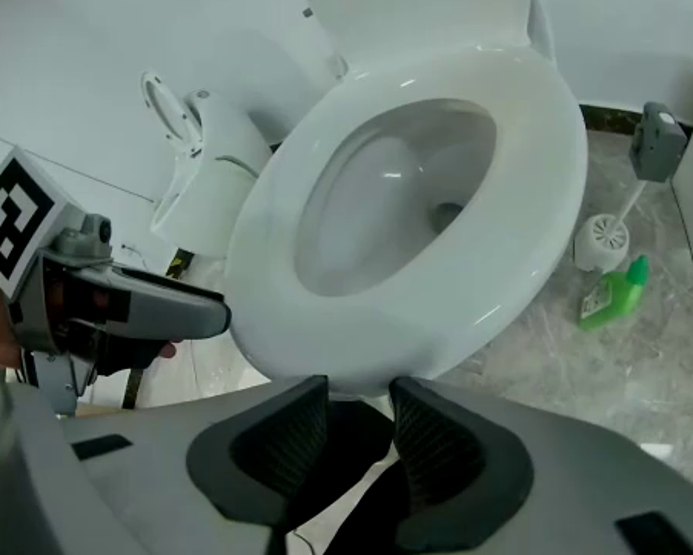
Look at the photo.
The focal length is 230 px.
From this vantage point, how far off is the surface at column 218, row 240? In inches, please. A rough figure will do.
Approximately 38 in.
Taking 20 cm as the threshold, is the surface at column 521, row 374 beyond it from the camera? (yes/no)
Yes.
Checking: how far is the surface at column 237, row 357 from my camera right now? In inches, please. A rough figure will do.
Approximately 34 in.
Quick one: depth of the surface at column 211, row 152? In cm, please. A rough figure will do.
Approximately 75 cm.
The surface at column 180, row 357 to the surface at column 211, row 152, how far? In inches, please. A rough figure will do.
Approximately 41 in.
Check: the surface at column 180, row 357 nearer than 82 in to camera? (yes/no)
Yes.
